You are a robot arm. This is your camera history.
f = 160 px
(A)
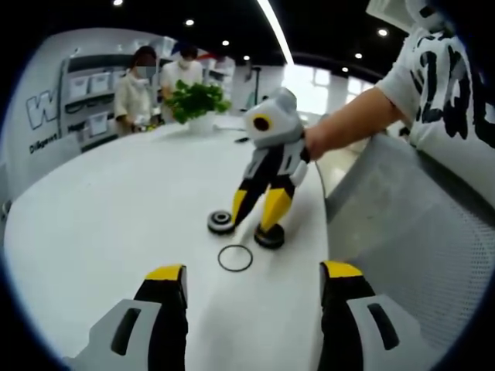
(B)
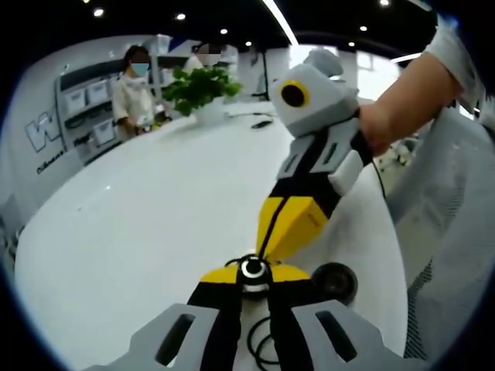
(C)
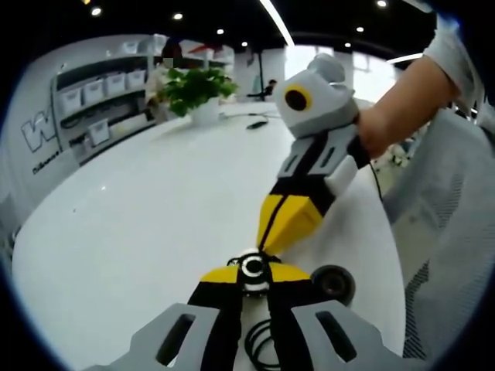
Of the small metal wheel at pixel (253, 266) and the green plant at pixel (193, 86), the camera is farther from the green plant.
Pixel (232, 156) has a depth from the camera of 0.361m.
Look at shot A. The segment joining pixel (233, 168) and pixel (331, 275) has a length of 0.387m.
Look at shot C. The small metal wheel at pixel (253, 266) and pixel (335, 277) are 0.068m apart.
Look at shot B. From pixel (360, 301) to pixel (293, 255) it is 0.083m.
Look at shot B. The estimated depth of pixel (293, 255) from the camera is 0.148m.
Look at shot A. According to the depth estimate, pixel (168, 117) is 1.263m from the camera.
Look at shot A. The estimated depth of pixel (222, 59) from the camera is 3.065m.
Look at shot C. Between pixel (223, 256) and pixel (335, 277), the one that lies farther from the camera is pixel (223, 256).
